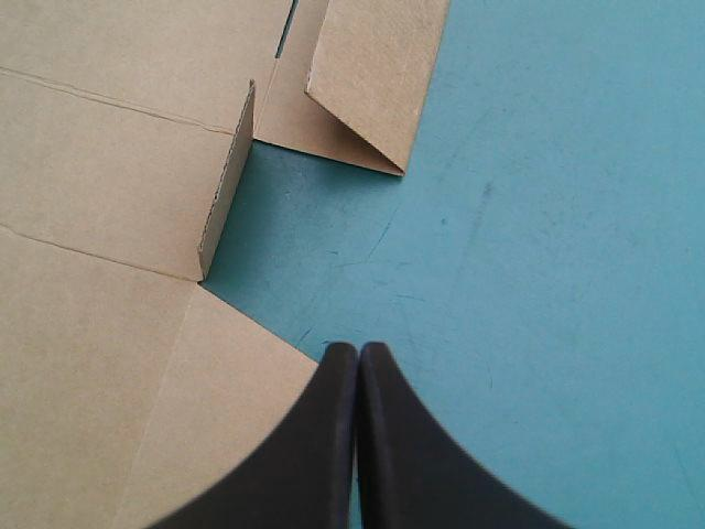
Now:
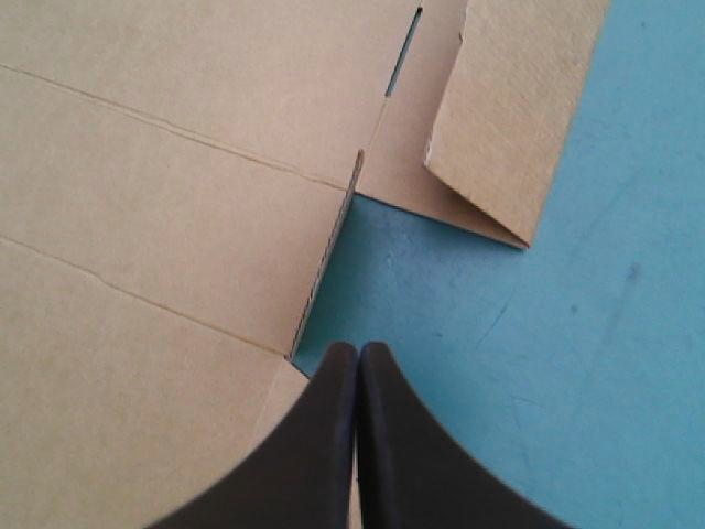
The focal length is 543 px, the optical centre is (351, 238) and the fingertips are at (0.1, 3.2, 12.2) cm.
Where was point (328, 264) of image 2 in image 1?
[234, 201]
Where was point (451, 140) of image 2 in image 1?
[328, 74]
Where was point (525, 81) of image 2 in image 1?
[388, 33]
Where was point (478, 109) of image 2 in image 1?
[350, 52]
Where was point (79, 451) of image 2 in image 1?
[1, 387]
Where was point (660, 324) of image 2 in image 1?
[511, 227]
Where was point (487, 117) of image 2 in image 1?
[358, 59]
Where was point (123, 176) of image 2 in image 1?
[30, 137]
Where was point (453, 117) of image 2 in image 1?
[328, 55]
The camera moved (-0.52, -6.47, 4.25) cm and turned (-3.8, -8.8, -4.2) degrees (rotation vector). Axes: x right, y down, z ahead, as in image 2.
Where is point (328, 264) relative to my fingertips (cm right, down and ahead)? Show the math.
Match in image 1: (234, 201)
Lens distortion: small
Without the rotation = (234, 201) rotated by (3.8, 8.8, 4.2) degrees = (323, 160)
Parallax in y = 160 - 264 = -104 px
Pixels from centre = 160 - 238 = -78 px
Depth = (focal length × move down - pixels from centre × move ahead) / parallax = (543 × (-6.47) - (-78) × 4.25) / (-104) = (-3513.21 - (-331.5)) / (-104) = -3181.71 / (-104) = 30.6 cm
Right of the camera = (x - centre x) × depth / focal length = (328 - 351) × 30.6 / 543 = -1.3 cm
Down from the camera = (y - centre y) × depth / focal length = (264 - 238) × 30.6 / 543 = 1.5 cm
Offset = (right, down, depth) - fingertips = (-1.3, 1.5, 30.6) - (0.1, 3.2, 12.2) = (-1.4, -1.7, 18.4) cm
Is that point where the fingertips would close? no
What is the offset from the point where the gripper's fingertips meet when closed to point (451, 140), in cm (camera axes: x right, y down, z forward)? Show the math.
Match in image 1: (328, 74)
Lens distortion: small
Without the rotation = (328, 74) rotated by (3.8, 8.8, 4.2) degrees = (426, 34)
Parallax in y = 34 - 140 = -106 px
Pixels from centre = 34 - 238 = -204 px
Depth = (focal length × move down - pixels from centre × move ahead) / parallax = (543 × (-6.47) - (-204) × 4.25) / (-106) = (-3513.21 - (-867)) / (-106) = -2646.21 / (-106) = 25.0 cm
Right of the camera = (x - centre x) × depth / focal length = (451 - 351) × 25.0 / 543 = 4.6 cm
Down from the camera = (y - centre y) × depth / focal length = (140 - 238) × 25.0 / 543 = -4.5 cm
Offset = (right, down, depth) - fingertips = (4.6, -4.5, 25.0) - (0.1, 3.2, 12.2) = (4.5, -7.7, 12.8) cm
Is that point where the fingertips would close? no
